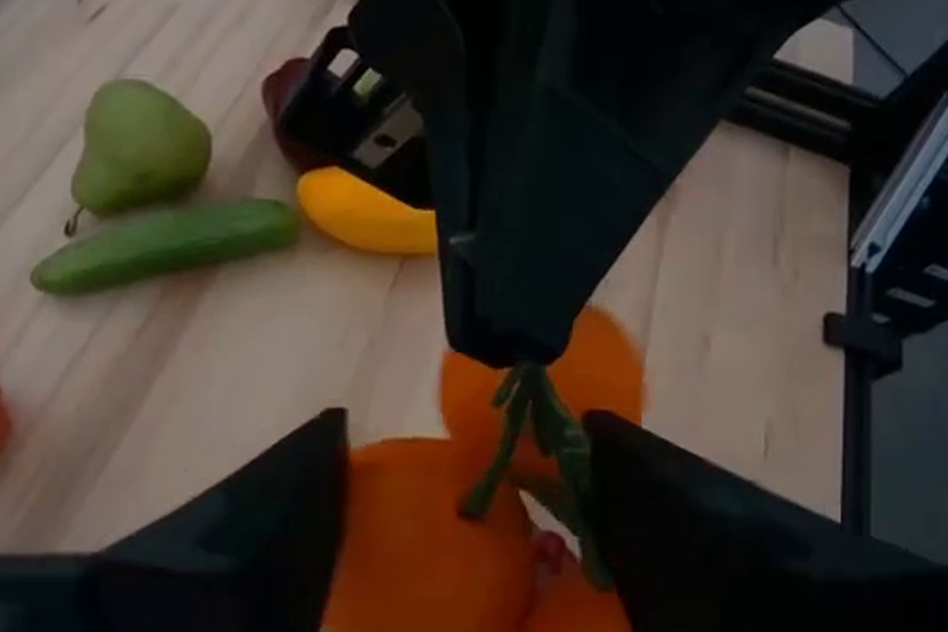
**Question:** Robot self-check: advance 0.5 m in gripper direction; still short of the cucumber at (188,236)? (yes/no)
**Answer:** No.

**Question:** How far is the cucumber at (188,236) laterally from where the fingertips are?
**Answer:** 155 mm left.

